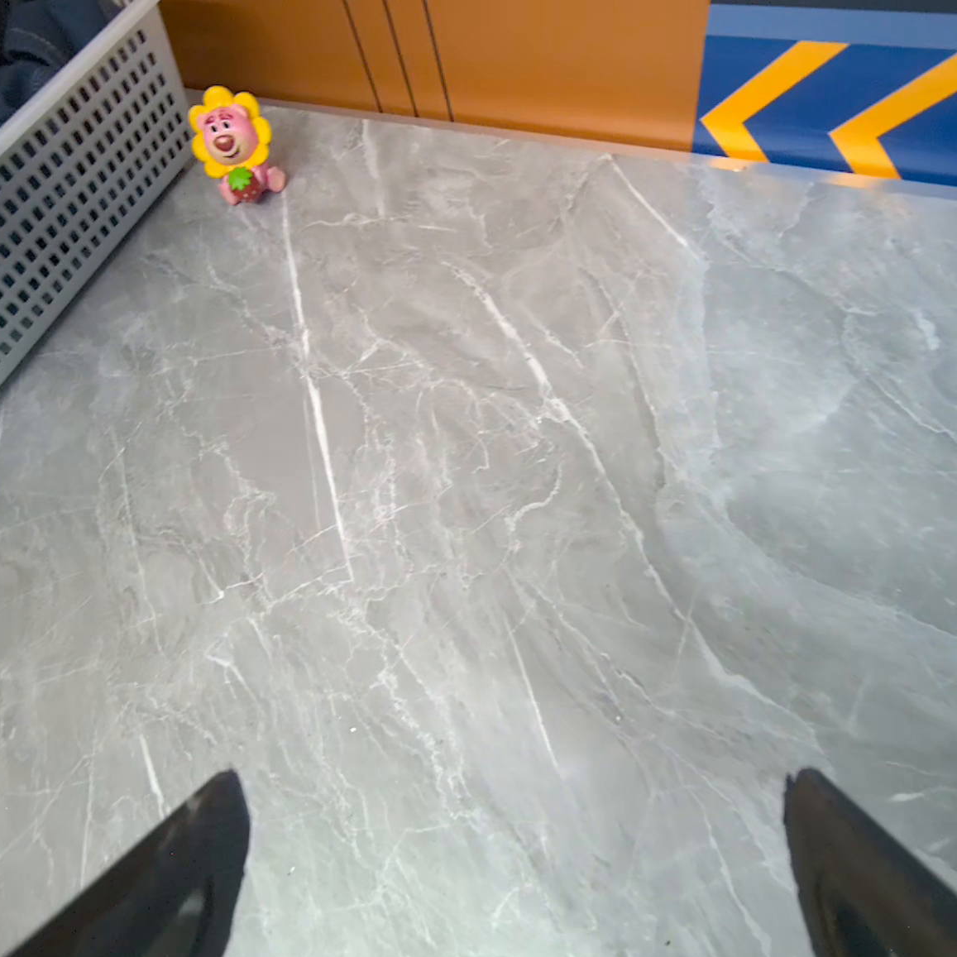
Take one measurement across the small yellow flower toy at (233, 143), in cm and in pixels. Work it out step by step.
Actual span ≈ 5.6 cm
Opposite edges: (198, 158), (270, 129)
Apparent span = √((270 - 198)² + (158 - 129)²) = 78 px
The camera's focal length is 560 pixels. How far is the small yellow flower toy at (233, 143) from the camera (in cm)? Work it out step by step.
Distance from the camera = focal length · actual span / apparent span = 560 · 5.6 / 78 = 40.2 cm
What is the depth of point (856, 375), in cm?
28.4
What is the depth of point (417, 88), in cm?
46.3
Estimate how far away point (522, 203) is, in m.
0.38
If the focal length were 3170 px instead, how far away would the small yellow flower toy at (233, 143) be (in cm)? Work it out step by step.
Distance from the camera = focal length · actual span / apparent span = 3170 · 5.6 / 78 = 227.6 cm
